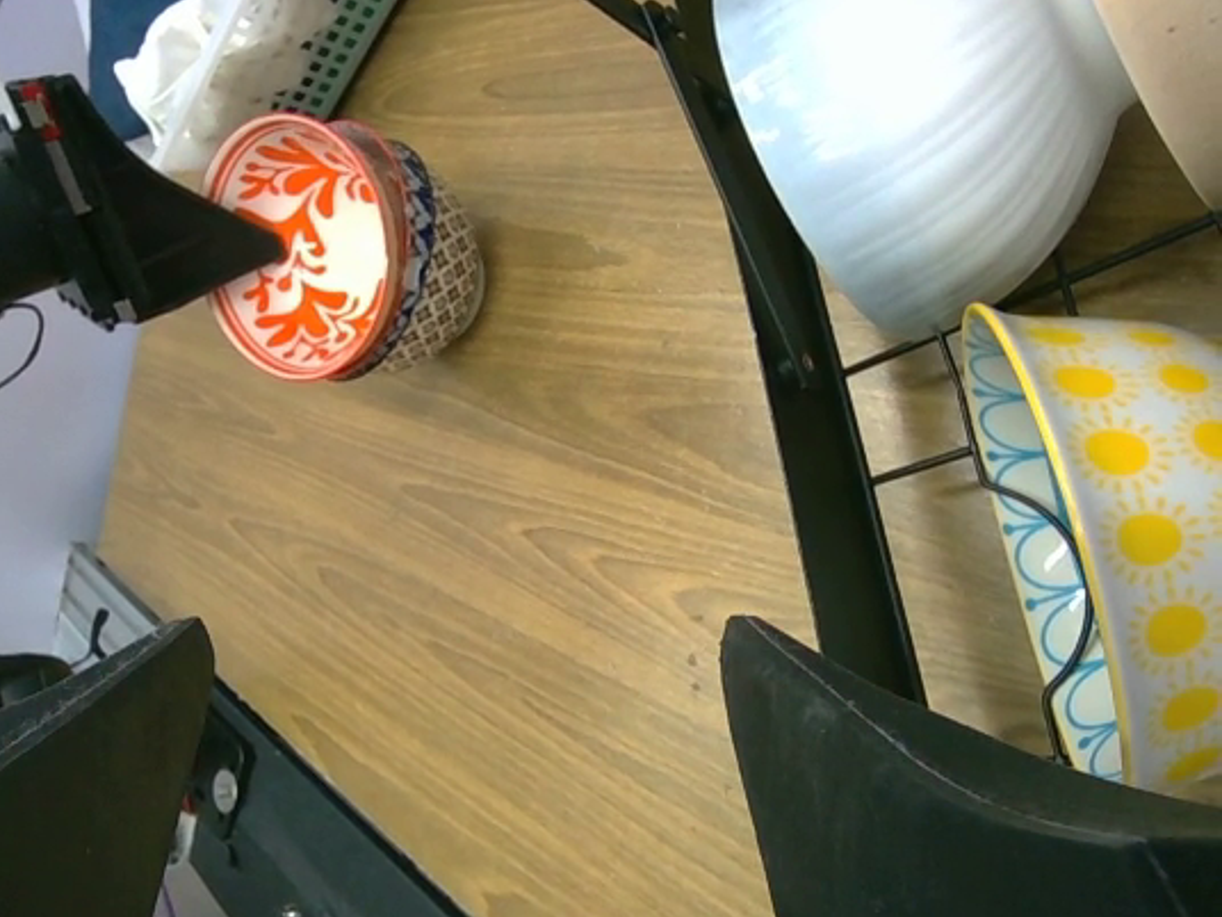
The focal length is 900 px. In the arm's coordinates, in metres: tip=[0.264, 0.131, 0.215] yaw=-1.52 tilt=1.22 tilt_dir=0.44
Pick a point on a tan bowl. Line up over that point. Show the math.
Tan bowl: at (1159, 12)
Going straight down, the gripper lands at: (882, 650)
Gap right in the image ≈ 0.094 m
Gap up in the image ≈ 0.111 m
Image right, in the arm's axes = (cos(yaw), sin(yaw)) = (cos(-1.52), sin(-1.52)) = (0.051, -0.999)
Image up, in the arm's axes = (-sin(yaw), cos(yaw)) = (0.999, 0.051)
Move = gap right * image right + gap up * image up = 0.094 * (0.051, -0.999) + 0.111 * (0.999, 0.051) = (0.116, -0.088) m
New position = tip + move = (0.264, 0.131) + (0.116, -0.088) = (0.380, 0.043) m
Distance to move = sqrt(0.116^2 + (-0.088)^2) = 0.146 m
Lined up before moving (within 0.02 m)? 0.146 >= 0.02, so no
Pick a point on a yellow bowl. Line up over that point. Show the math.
Yellow bowl: at (1122, 395)
Going straight down, the gripper lands at: (882, 650)
Gap right in the image ≈ 0.080 m
Gap up in the image ≈ 0.042 m
Image right, in the arm's axes = (cos(yaw), sin(yaw)) = (cos(-1.52), sin(-1.52)) = (0.051, -0.999)
Image up, in the arm's axes = (-sin(yaw), cos(yaw)) = (0.999, 0.051)
Move = gap right * image right + gap up * image up = 0.080 * (0.051, -0.999) + 0.042 * (0.999, 0.051) = (0.046, -0.078) m
New position = tip + move = (0.264, 0.131) + (0.046, -0.078) = (0.310, 0.053) m
Distance to move = sqrt(0.046^2 + (-0.078)^2) = 0.091 m
Lined up before moving (within 0.02 m)? 0.091 >= 0.02, so no
